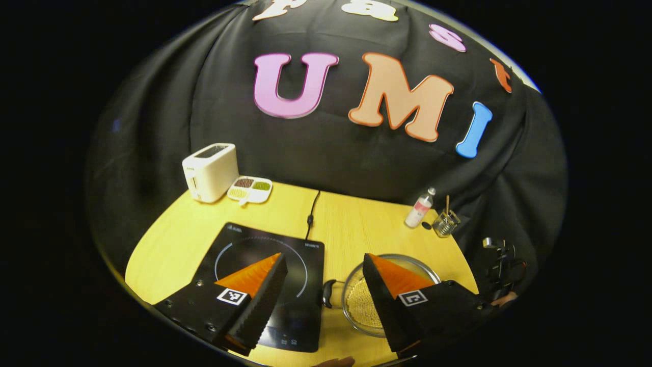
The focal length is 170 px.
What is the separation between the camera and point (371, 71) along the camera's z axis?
379mm

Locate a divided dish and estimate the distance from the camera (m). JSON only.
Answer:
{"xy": [249, 188], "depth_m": 0.561}

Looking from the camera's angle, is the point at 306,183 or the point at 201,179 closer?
the point at 201,179

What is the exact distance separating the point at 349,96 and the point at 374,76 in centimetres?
11.9

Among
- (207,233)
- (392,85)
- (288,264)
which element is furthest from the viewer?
(392,85)

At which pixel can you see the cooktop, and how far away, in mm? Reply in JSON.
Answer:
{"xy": [239, 250], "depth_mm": 300}

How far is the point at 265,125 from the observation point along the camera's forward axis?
525 mm

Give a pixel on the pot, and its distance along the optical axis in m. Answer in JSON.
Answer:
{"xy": [361, 300], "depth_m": 0.247}

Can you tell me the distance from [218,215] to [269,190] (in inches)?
8.75

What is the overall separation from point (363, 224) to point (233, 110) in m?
0.677

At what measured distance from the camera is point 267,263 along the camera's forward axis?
11.9 cm

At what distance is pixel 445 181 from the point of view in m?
0.588

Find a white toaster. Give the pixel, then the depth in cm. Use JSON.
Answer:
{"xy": [210, 172], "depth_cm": 40.6}

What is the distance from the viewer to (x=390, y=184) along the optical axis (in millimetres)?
635

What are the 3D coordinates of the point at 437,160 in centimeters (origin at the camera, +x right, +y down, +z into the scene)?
(44.6, -11.9, 53.8)

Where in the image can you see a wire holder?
[445, 224]

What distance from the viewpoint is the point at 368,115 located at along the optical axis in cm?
47.6

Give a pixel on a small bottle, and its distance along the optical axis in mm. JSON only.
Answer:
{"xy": [419, 208], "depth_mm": 492}

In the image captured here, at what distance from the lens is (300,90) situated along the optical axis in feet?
1.475

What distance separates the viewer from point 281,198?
0.578m

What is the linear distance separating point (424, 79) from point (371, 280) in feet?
2.089

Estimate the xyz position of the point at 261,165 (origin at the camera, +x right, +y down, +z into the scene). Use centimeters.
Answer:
(-26.3, -9.7, 62.1)

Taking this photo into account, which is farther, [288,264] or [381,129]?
[381,129]
